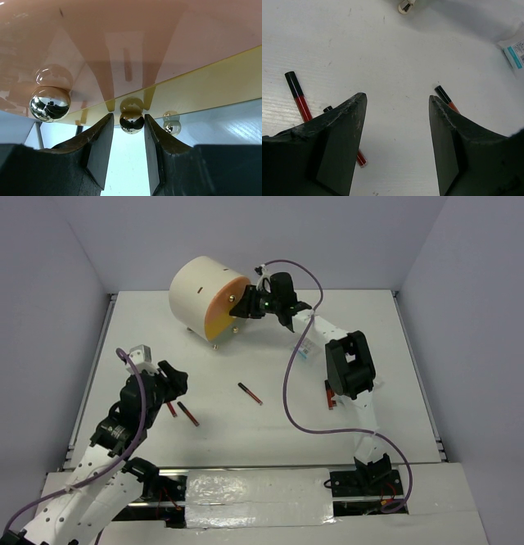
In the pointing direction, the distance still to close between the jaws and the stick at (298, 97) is 6.8 cm.
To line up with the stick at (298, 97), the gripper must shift left.
